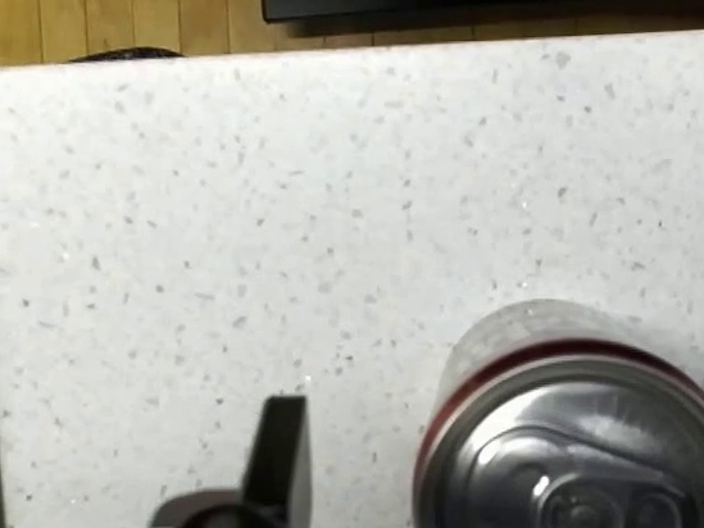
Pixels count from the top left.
Input: From the surface at (635,250), how far is the surface at (600,255)? Tell me briefly.
Output: About 0.9 cm.
Input: what is distance between the surface at (239,23) and the surface at (31,127)
Tell me briefly.
Output: Approximately 92.1 cm.
Input: If I'm looking through this camera, how far away is the surface at (508,237)? Tell me briefly.
Output: Around 24.8 cm.
Input: Is the distance from the camera to the surface at (293,199) greater than the distance to the surface at (239,23)?
Output: No
Input: Let me check the distance from the surface at (125,359) to the surface at (293,199). Tell me briefly.
Output: The distance is about 6.6 cm.
